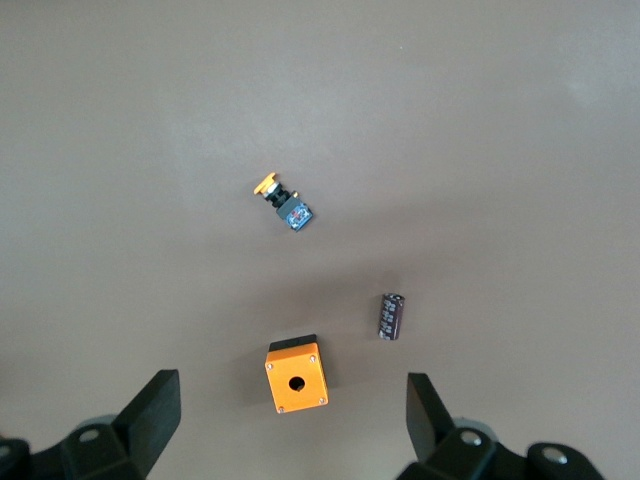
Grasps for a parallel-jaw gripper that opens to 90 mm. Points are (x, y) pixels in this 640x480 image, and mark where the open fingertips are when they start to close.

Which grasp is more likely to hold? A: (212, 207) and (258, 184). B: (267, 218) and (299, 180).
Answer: B

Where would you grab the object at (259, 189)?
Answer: [[271, 216], [301, 187]]

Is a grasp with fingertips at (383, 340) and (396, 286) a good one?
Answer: Yes

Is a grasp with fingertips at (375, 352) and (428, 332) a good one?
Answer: No

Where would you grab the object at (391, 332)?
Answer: [[372, 311], [405, 316]]

